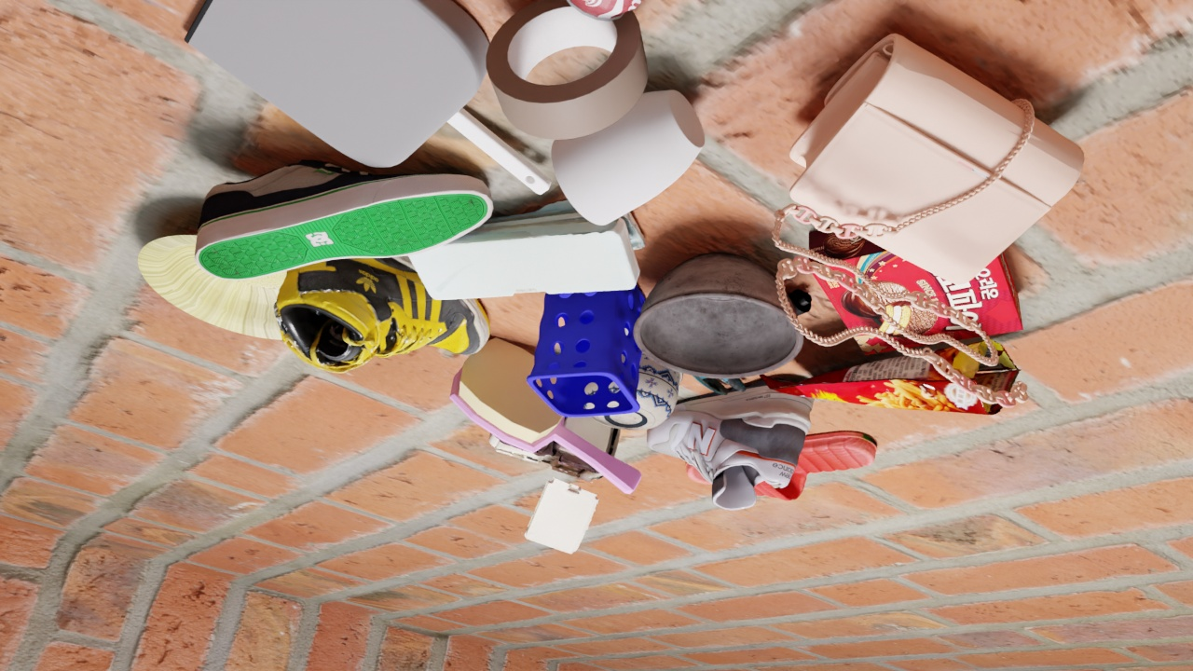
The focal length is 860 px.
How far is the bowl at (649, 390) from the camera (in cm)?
93.7
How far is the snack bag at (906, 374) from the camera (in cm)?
81.1
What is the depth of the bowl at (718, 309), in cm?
75.5
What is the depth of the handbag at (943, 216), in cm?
52.4
